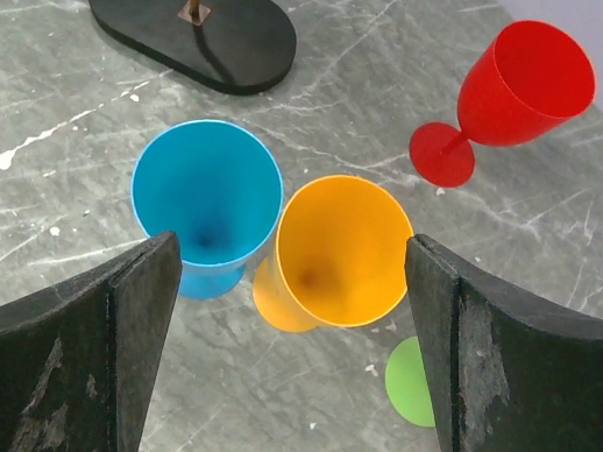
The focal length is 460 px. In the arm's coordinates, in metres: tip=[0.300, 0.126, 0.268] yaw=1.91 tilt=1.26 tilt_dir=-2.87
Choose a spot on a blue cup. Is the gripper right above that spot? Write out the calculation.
Blue cup: pixel (206, 183)
Spot straight below the gripper: (245, 315)
Gap right in the picture ≈ -0.039 m
Gap up in the picture ≈ 0.077 m
Picture right, in the arm's axes = (cos(yaw), sin(yaw)) = (cos(1.91), sin(1.91)) = (-0.333, 0.943)
Picture up, in the arm's axes = (-sin(yaw), cos(yaw)) = (-0.943, -0.333)
Move = gap right × picture right + gap up × picture up = -0.039 × (-0.333, 0.943) + 0.077 × (-0.943, -0.333) = (-0.060, -0.062) m
New position = tip + move = (0.300, 0.126) + (-0.060, -0.062) = (0.240, 0.064) m
Distance to move = √((-0.060)² + (-0.062)²) = 0.086 m
Lined up (within 0.02 m)? 0.086 ≥ 0.02, so no
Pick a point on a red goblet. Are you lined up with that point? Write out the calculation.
Red goblet: pixel (532, 82)
Spot straight below the gripper: (245, 315)
Gap right in the picture ≈ 0.220 m
Gap up in the picture ≈ 0.182 m
Picture right, in the arm's axes = (cos(yaw), sin(yaw)) = (cos(1.91), sin(1.91)) = (-0.333, 0.943)
Picture up, in the arm's axes = (-sin(yaw), cos(yaw)) = (-0.943, -0.333)
Move = gap right × picture right + gap up × picture up = 0.220 × (-0.333, 0.943) + 0.182 × (-0.943, -0.333) = (-0.245, 0.147) m
New position = tip + move = (0.300, 0.126) + (-0.245, 0.147) = (0.055, 0.273) m
Distance to move = √((-0.245)² + 0.147²) = 0.286 m
Lined up (within 0.02 m)? 0.286 ≥ 0.02, so no
